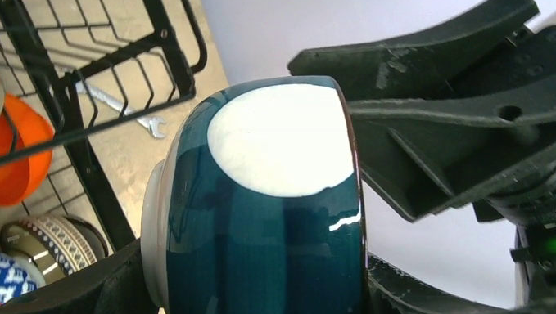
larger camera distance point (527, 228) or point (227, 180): Point (527, 228)
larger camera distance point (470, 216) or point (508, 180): Point (470, 216)
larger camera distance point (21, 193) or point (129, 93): Point (129, 93)
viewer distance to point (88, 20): 49 centimeters
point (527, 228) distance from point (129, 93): 50 centimeters
